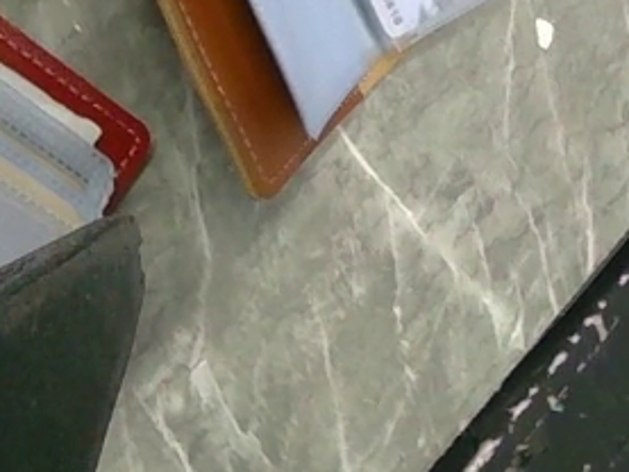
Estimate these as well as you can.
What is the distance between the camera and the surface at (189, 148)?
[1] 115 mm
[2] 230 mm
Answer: 2
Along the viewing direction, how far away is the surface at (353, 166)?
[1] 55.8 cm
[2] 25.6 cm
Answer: 2
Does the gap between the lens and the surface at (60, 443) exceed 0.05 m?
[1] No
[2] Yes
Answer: 2
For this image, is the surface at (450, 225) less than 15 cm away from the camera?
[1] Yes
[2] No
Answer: 2
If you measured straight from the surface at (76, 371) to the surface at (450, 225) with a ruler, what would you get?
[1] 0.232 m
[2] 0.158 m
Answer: 2
